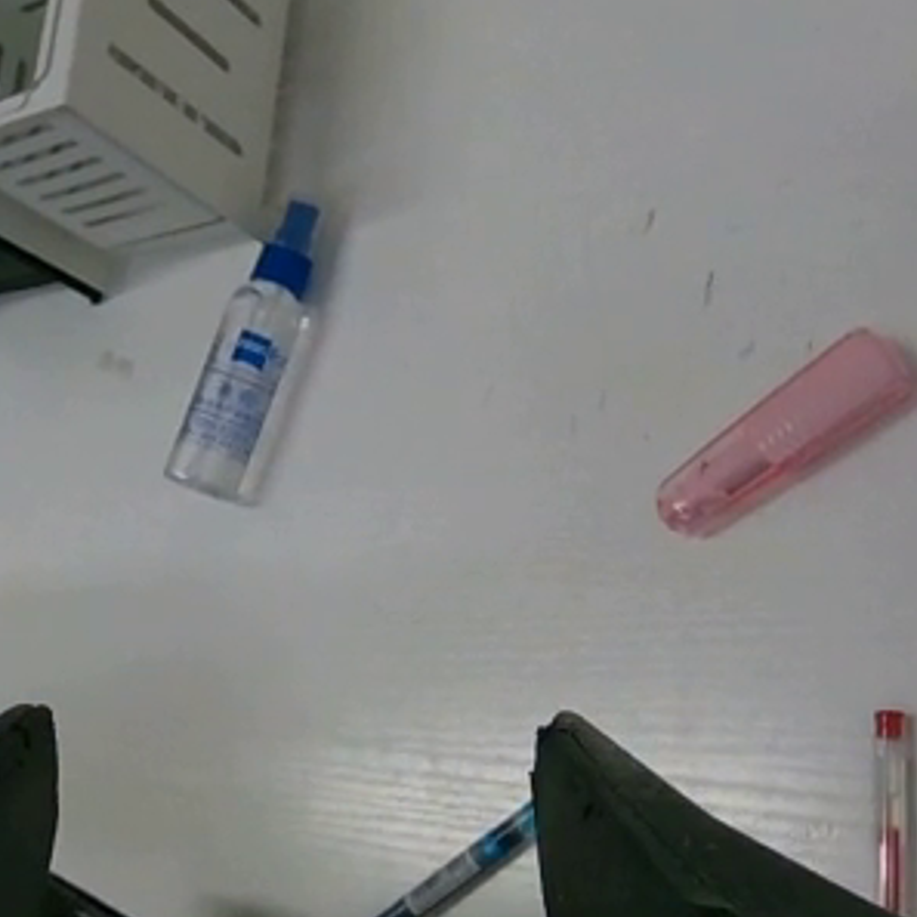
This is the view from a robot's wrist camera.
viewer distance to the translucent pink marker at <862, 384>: 364mm
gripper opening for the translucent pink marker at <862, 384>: 26mm
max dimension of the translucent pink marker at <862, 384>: 86mm
